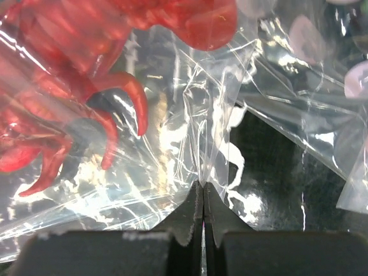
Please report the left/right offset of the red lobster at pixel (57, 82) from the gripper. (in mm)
left by 103 millimeters
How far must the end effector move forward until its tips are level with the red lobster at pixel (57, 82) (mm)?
71 millimeters
